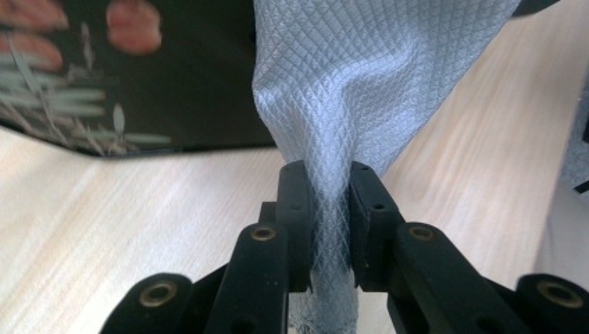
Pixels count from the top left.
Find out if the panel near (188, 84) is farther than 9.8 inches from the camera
no
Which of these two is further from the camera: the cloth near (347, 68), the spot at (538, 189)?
the spot at (538, 189)
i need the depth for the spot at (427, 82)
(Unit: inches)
3.6 inches
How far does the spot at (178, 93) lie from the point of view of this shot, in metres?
0.117 metres
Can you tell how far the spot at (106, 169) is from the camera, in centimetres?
15.7 centimetres
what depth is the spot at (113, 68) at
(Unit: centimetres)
10.2 centimetres
